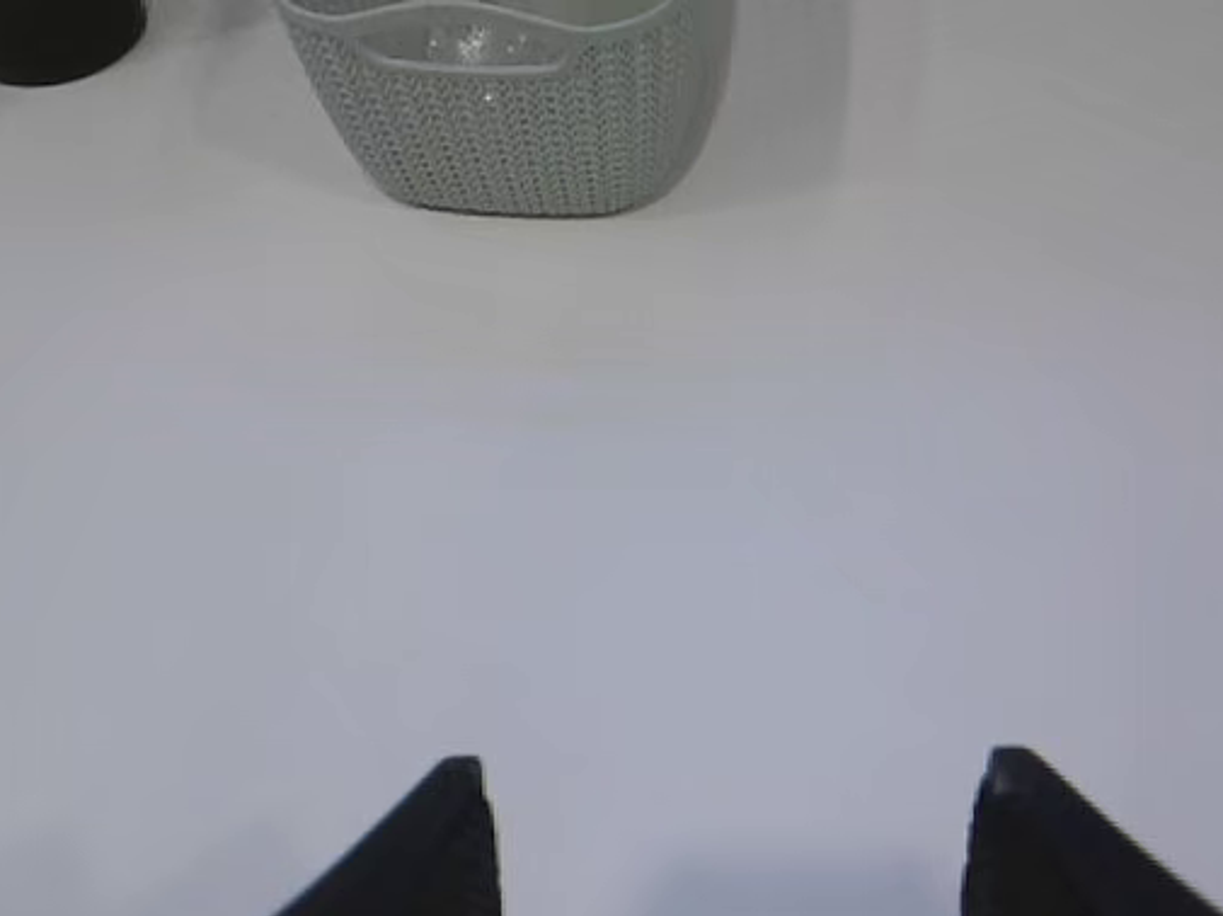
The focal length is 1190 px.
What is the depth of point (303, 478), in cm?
40.4
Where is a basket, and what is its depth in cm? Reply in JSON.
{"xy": [509, 98], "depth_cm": 41.5}
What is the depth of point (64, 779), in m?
0.34
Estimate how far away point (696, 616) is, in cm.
37.4
